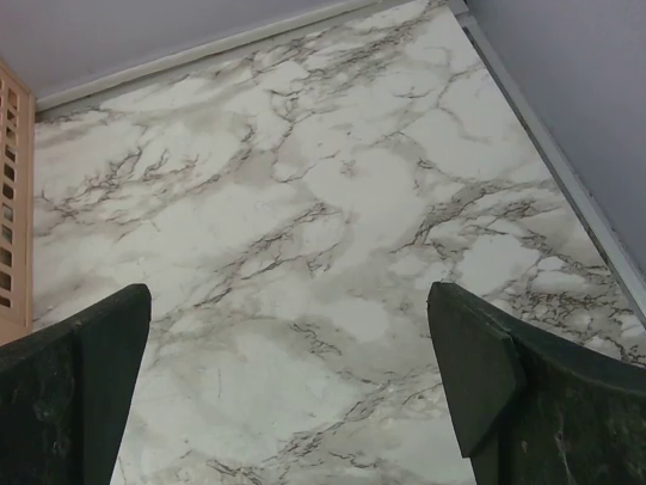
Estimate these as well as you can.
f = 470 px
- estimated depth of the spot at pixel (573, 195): 36 cm
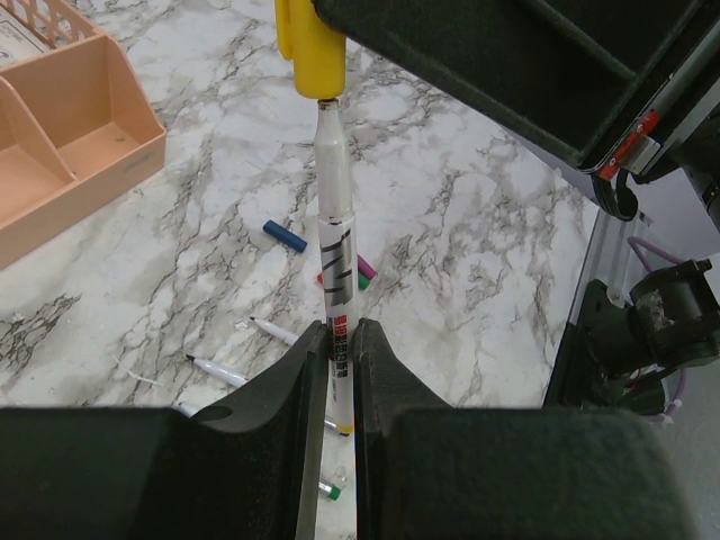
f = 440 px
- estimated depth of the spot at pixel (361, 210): 46 cm
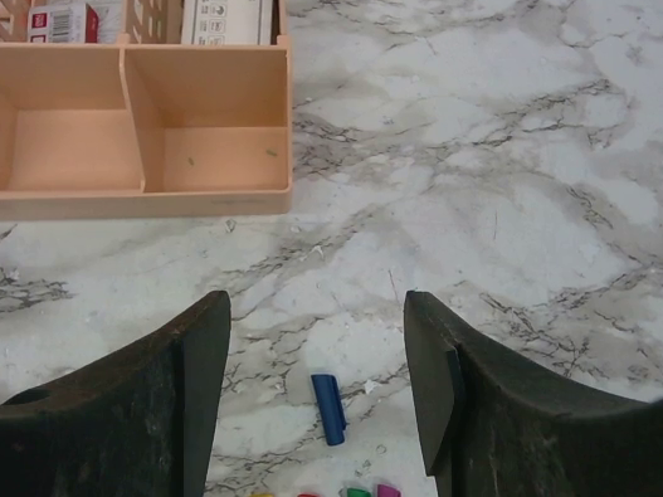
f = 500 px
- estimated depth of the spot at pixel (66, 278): 30 cm
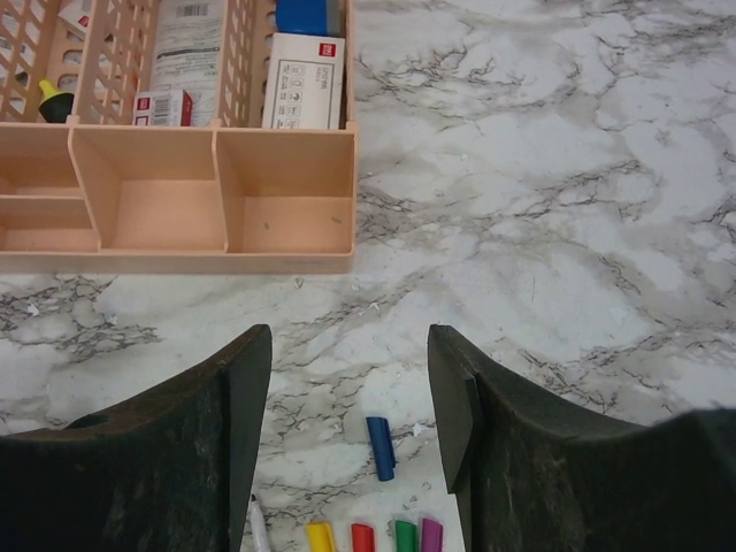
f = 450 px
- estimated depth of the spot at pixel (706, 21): 43 cm
